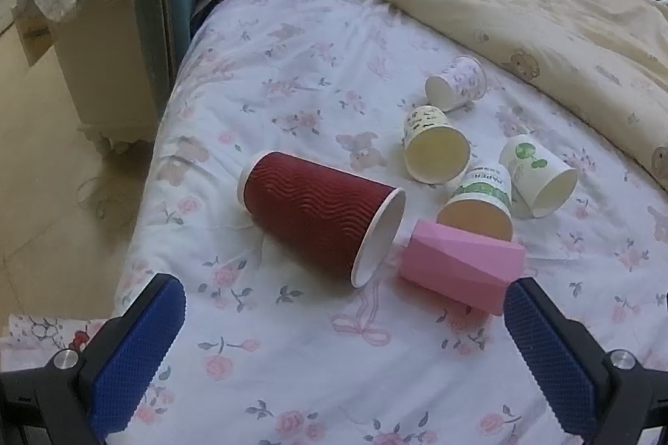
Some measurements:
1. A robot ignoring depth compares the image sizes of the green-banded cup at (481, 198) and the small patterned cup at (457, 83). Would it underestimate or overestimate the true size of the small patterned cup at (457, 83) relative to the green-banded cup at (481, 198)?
underestimate
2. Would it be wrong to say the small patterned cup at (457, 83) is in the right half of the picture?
no
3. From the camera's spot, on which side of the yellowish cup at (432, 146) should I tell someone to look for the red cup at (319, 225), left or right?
left
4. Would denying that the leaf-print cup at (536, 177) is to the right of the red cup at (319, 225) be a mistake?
yes
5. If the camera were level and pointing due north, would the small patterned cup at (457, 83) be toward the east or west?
east
